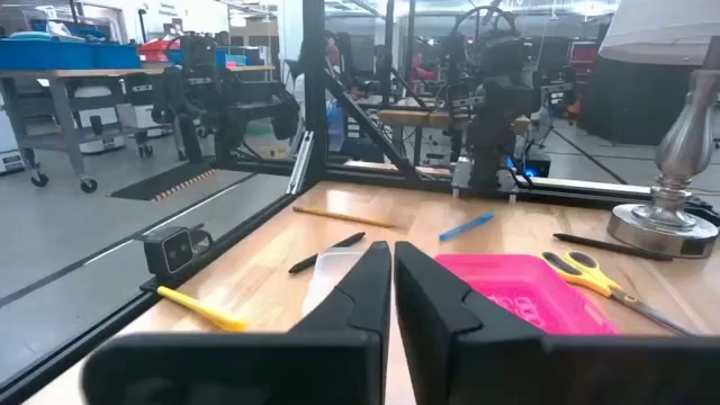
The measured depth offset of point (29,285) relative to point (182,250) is 1.36 m.
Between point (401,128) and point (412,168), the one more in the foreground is point (412,168).
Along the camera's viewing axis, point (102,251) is 2.11 m out.
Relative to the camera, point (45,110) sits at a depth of 3.45 m.
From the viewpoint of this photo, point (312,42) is 0.72 m away.
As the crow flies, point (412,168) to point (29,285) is 2.09 m.
